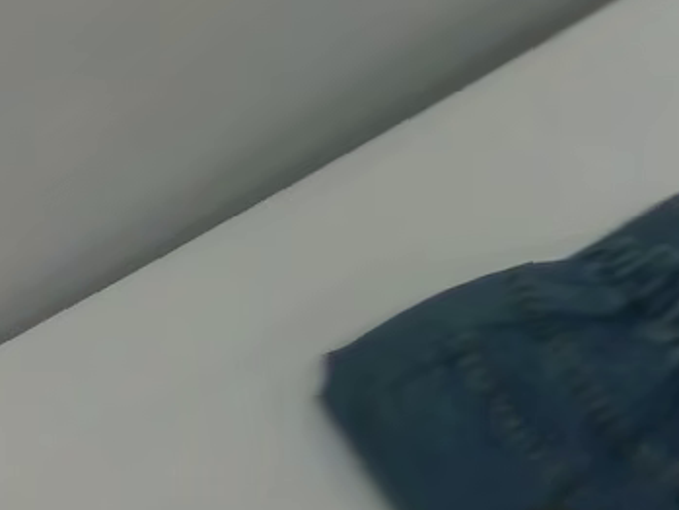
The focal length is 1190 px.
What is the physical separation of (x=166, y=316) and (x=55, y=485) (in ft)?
0.343

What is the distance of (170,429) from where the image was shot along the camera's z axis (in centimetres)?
57.3

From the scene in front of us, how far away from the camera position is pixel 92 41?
0.540 meters

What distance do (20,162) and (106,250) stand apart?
0.085 m

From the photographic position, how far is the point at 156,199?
63.1cm

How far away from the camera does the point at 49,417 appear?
23.20 inches

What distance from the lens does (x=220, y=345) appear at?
602mm

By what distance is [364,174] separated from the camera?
0.666 m

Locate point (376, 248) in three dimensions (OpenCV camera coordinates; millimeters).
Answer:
(19, -4, 628)

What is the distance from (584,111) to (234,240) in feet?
0.688

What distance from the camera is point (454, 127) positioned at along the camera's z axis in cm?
68.0

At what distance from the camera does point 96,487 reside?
0.558m

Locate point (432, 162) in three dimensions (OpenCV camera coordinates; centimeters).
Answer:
(5.2, -5.2, 66.5)

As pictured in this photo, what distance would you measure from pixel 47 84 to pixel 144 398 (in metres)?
0.155

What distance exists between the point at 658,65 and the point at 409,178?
0.534 feet

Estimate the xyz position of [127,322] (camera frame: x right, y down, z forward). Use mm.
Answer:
(-109, 35, 621)

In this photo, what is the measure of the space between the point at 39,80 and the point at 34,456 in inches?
6.93

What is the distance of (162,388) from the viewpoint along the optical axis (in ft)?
1.936
